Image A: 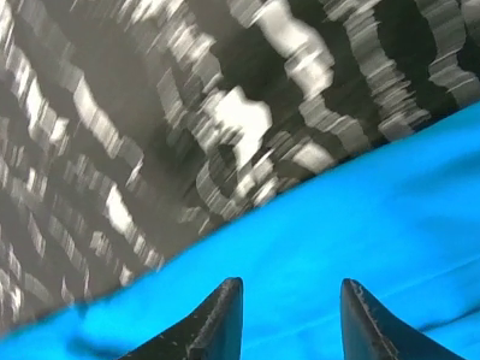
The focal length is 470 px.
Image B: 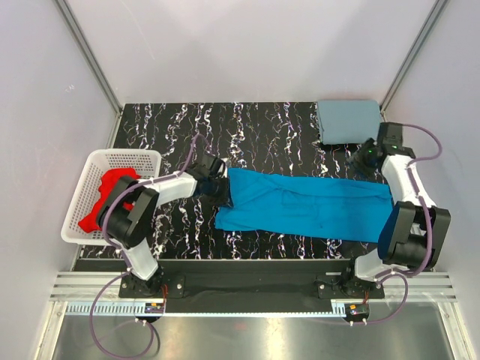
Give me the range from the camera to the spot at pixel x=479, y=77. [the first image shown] The spot at pixel x=479, y=77 sits about 8.0 inches away.
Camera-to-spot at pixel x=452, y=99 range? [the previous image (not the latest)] The camera is 8.3 inches from the spot at pixel x=452, y=99.
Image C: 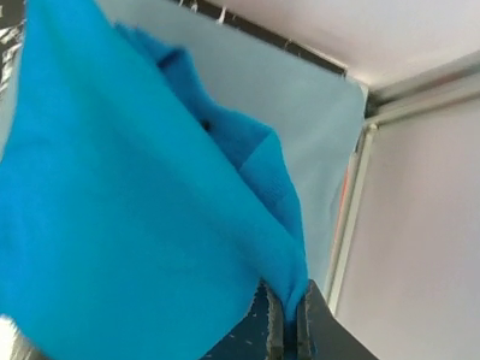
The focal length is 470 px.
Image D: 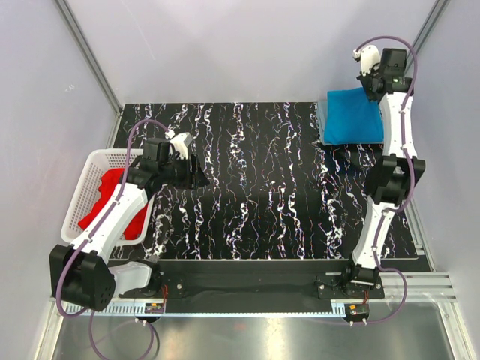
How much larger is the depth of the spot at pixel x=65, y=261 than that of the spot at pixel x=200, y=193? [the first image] Roughly 3.6 inches farther from the camera.
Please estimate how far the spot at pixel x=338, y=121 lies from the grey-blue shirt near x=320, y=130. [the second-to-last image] Best guess: 0.8 inches.
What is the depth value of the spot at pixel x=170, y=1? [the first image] I'd say 10.8 inches.
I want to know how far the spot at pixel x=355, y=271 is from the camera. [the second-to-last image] 17.6 inches, roughly.
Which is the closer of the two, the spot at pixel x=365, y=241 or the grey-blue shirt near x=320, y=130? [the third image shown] The grey-blue shirt near x=320, y=130 sits closer.
